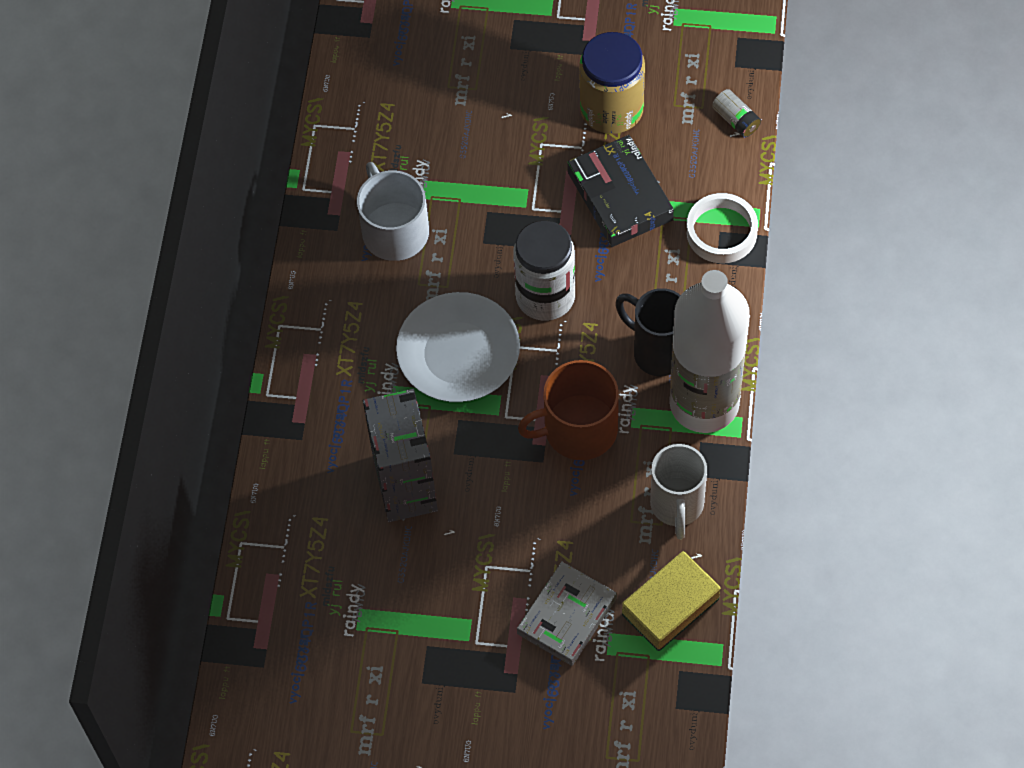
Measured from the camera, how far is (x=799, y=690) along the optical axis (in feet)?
12.54

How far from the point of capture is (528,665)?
3.10 metres

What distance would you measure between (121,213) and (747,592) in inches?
47.37

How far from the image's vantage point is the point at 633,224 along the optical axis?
3336 millimetres

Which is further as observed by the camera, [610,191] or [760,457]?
[760,457]

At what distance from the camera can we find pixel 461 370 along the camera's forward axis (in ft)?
10.76

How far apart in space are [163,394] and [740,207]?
2.739 ft

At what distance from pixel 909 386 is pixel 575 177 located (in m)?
0.90

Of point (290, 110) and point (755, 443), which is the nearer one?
point (290, 110)

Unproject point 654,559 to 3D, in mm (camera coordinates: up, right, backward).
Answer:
(-214, 174, -3159)

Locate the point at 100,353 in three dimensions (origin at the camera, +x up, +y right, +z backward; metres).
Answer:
(0.048, -0.654, -4.111)

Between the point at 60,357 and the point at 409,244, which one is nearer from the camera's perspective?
the point at 409,244

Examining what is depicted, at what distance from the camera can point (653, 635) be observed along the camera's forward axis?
3.08m

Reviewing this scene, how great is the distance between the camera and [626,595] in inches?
123.58

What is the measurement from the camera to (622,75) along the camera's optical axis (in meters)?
3.33

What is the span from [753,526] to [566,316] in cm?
76.0

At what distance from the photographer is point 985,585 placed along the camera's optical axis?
12.760 ft
